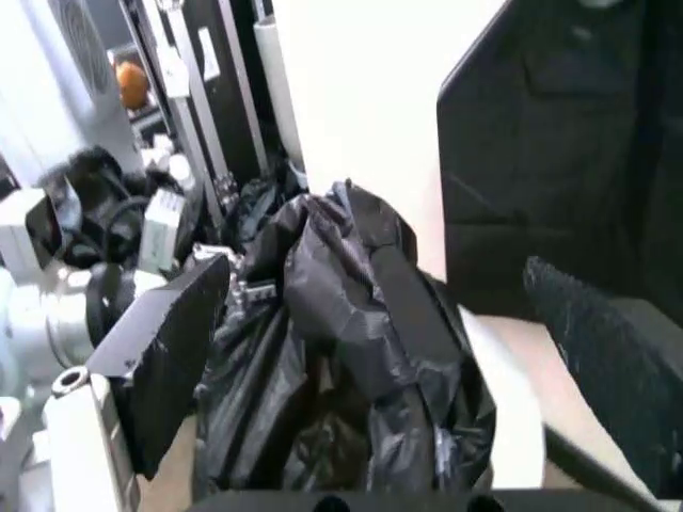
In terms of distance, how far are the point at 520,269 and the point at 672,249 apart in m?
0.16

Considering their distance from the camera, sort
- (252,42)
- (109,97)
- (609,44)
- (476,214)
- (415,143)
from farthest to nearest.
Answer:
(109,97)
(252,42)
(415,143)
(476,214)
(609,44)

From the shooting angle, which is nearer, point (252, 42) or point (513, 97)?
point (513, 97)

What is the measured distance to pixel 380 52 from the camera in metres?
0.54

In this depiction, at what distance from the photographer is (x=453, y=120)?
1.332ft

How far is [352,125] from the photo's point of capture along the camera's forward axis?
0.66 metres

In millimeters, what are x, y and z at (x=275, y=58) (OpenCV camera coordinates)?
(-191, -467, 1089)

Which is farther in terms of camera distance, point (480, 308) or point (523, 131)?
point (480, 308)

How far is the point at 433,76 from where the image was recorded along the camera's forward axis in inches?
18.92

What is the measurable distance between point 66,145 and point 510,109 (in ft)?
4.86

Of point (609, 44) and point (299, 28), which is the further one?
point (299, 28)

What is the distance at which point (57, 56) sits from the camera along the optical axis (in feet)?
3.99

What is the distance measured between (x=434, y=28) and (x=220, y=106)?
0.85 m

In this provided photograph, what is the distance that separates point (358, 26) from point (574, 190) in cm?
36.6

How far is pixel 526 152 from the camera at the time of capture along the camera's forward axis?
1.261ft

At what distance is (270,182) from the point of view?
4.102 ft

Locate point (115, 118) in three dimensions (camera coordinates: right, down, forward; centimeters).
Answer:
(-96.8, -45.3, 151.5)

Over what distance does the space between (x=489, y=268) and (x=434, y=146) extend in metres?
0.16

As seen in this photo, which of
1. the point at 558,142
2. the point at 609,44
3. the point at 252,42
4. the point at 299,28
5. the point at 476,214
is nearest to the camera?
the point at 609,44

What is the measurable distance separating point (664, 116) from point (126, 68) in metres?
2.60

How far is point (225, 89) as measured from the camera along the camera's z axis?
3.651 ft

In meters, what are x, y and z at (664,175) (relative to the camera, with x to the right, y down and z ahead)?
(0.275, -0.051, 0.289)

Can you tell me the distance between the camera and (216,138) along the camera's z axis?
1.15m
